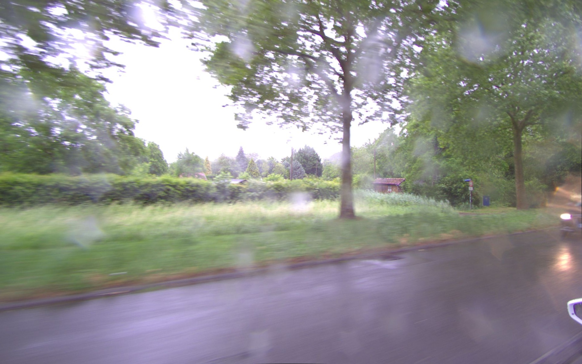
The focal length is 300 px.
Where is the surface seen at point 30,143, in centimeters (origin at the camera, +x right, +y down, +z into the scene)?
(-1958, -289, 2222)

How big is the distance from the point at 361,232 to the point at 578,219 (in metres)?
7.79

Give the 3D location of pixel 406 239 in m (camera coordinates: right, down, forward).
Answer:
(2.90, 1.35, 7.63)

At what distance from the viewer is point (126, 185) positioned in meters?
19.3

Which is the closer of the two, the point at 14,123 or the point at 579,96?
the point at 579,96

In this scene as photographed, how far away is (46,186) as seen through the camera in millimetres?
17222

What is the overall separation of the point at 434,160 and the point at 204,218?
90.0ft

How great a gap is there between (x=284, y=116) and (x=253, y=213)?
22.6 ft

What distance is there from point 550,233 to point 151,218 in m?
17.2

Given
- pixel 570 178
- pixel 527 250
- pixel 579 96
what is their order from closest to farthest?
pixel 527 250, pixel 579 96, pixel 570 178

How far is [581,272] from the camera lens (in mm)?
9525

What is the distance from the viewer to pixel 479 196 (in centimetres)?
3255

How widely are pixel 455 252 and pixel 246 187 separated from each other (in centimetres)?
1907

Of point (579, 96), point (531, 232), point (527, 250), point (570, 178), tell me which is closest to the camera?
point (527, 250)

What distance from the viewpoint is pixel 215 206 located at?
20745 mm

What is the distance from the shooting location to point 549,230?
10328 mm

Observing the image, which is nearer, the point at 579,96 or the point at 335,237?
the point at 335,237

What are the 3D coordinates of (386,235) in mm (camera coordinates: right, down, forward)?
(2372, 1243, 7568)

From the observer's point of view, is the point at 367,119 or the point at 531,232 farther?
the point at 367,119

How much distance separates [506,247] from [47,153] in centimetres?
2667

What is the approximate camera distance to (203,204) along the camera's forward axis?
20.0 meters

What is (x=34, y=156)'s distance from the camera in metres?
19.9

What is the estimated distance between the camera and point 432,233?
27.1 feet
